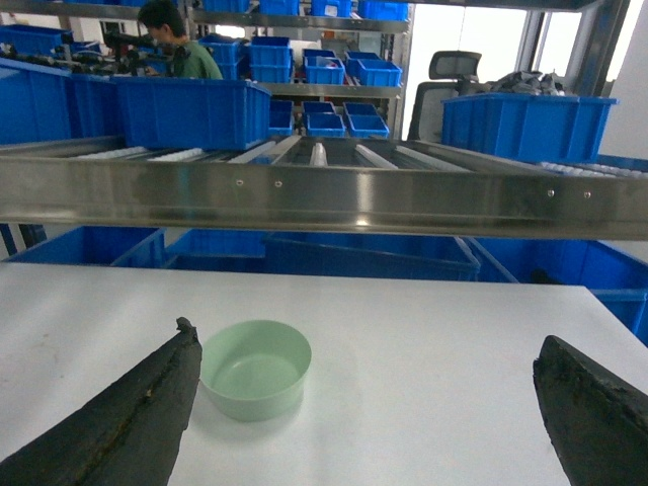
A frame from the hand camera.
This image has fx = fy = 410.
| spatial distance the green bowl seen at (x=255, y=370) to the point at (x=395, y=432) | 6.6 inches |
| Euclidean the point at (x=310, y=432)–the point at (x=473, y=461) | 6.1 inches |
| closest between the point at (x=255, y=131) and the point at (x=395, y=432) | the point at (x=395, y=432) |
